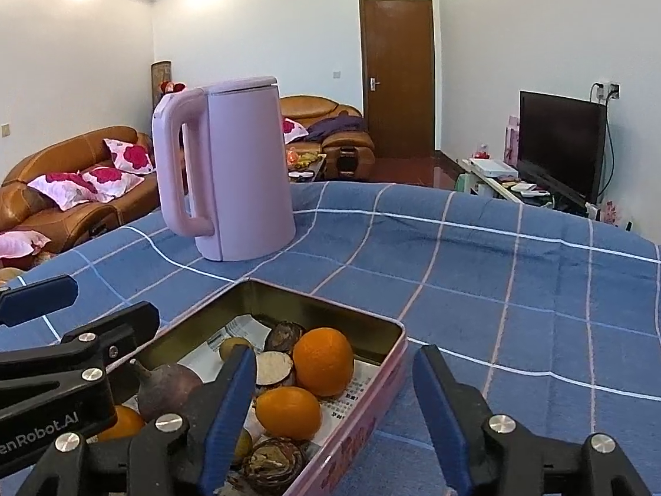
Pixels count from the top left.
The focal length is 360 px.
Input: Of the orange located at column 323, row 356 and the pink kettle, which is physically wider?
Output: pink kettle
Input: If the robot picked up the pink kettle and carried it over to the blue checked cloth located at column 585, row 327, would it move up or down in the image?
Output: down
Input: which direction does the pink kettle need to be dragged to reach the blue checked cloth located at column 585, row 327, right or left?
Output: right
Input: Moving the orange located at column 323, row 356 horizontally to reach the blue checked cloth located at column 585, row 327: right or left?
Output: right
Input: In the frame, which way do you look from the pink kettle to find the orange located at column 323, row 356: down or up?
Output: down
Input: Would a robot that picked up the pink kettle and carried it to the orange located at column 323, row 356 need to move it farther from the camera or closer to the camera?
Output: closer
